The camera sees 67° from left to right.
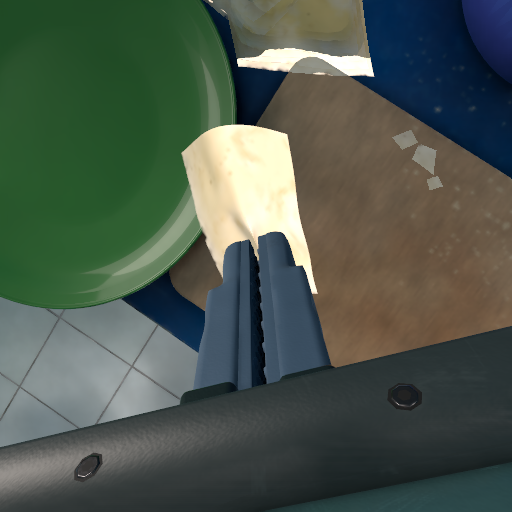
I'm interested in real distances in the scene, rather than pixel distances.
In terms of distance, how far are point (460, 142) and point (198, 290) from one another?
160 millimetres

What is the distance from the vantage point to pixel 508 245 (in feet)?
0.64

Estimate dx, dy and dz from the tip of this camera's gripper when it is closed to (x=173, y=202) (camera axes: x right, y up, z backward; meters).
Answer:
(-0.047, 0.030, -0.058)

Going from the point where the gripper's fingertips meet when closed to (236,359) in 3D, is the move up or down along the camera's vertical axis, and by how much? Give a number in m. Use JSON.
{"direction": "down", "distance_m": 0.023}

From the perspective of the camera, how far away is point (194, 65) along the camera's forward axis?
20.2 cm

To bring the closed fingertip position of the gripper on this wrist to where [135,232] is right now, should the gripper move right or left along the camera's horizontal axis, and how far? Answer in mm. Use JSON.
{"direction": "left", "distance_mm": 69}

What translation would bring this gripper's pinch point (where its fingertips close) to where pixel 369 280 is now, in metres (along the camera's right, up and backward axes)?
(0.058, -0.012, -0.053)

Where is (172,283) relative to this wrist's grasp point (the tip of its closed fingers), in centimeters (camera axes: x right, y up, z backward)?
(-4.9, -1.4, -6.5)

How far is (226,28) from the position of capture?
0.21 metres

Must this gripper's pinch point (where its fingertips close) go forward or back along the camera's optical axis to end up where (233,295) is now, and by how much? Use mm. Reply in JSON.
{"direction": "back", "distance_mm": 37}

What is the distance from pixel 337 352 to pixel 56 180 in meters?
0.18

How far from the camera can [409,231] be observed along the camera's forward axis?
201 mm

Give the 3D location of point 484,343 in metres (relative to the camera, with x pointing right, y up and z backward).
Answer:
(0.035, -0.013, -0.060)

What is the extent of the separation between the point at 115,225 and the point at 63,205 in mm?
34

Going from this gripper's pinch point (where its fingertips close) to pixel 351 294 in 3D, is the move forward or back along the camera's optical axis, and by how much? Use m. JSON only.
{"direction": "forward", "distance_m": 0.054}

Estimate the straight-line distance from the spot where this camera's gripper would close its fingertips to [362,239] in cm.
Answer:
7.5

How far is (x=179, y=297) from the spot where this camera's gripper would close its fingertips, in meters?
0.09

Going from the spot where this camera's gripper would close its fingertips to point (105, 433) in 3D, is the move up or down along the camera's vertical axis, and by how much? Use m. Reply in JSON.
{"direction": "down", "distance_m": 0.030}

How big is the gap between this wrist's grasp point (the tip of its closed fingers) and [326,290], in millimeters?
68

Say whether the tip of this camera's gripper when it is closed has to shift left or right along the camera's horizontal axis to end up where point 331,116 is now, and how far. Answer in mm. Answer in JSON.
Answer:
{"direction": "right", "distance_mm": 37}
